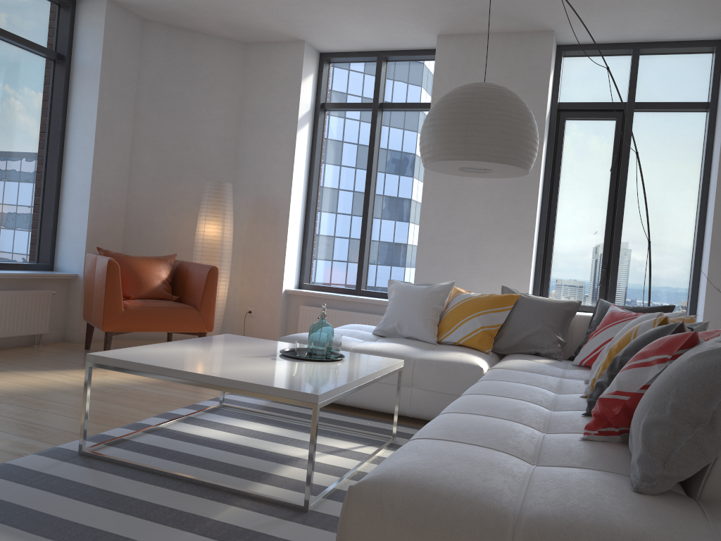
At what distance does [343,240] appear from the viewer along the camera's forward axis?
6323 millimetres

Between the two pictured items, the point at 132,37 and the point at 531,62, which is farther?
the point at 132,37

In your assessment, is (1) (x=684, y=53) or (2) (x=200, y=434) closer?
(2) (x=200, y=434)

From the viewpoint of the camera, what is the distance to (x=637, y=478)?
1591 mm

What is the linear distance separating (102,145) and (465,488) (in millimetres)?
5008

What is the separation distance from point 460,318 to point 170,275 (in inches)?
99.2

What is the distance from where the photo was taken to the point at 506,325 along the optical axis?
4.16 meters

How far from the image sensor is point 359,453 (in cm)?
303

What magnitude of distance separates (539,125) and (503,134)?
2.53 metres

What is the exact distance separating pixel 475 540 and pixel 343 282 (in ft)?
16.3

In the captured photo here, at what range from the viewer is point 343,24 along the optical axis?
18.0 feet

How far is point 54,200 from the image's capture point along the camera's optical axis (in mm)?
5493

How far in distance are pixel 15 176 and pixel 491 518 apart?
5.18m

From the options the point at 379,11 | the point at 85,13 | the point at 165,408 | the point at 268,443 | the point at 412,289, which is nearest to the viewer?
the point at 268,443

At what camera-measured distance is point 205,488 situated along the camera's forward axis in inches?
95.3

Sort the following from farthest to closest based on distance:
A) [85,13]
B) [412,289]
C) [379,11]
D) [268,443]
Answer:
[85,13] → [379,11] → [412,289] → [268,443]

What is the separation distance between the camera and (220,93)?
615 centimetres

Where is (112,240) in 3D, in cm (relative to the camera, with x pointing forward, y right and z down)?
(572, -227, -27)

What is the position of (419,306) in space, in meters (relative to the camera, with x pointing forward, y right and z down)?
(4.33, 0.41, 0.25)

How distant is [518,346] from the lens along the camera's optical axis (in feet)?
13.5

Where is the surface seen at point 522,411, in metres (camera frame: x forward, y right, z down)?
(2.38, 0.62, 0.54)

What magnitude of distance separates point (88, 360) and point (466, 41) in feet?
13.8

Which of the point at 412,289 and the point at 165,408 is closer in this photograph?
the point at 165,408
